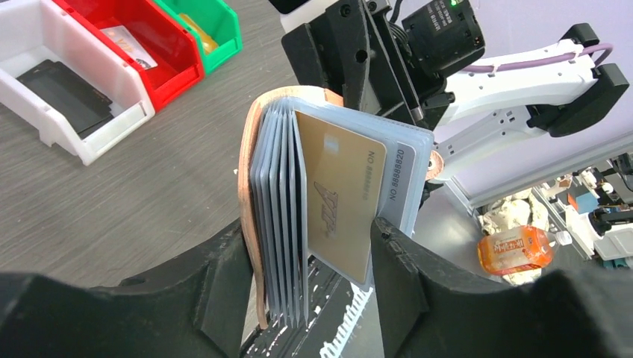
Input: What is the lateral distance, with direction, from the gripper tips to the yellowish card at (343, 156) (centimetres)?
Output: Right by 1.4 centimetres.
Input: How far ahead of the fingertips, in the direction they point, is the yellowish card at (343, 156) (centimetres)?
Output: Approx. 1.0 centimetres.
